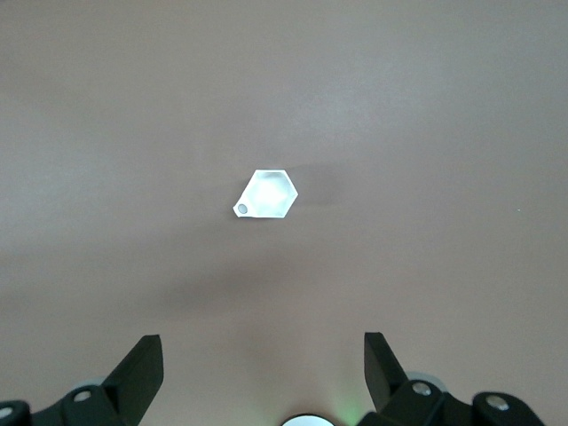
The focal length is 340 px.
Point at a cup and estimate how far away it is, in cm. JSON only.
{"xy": [266, 195], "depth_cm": 65.1}
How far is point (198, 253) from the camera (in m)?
0.680
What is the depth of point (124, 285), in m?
0.699
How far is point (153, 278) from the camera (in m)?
0.693
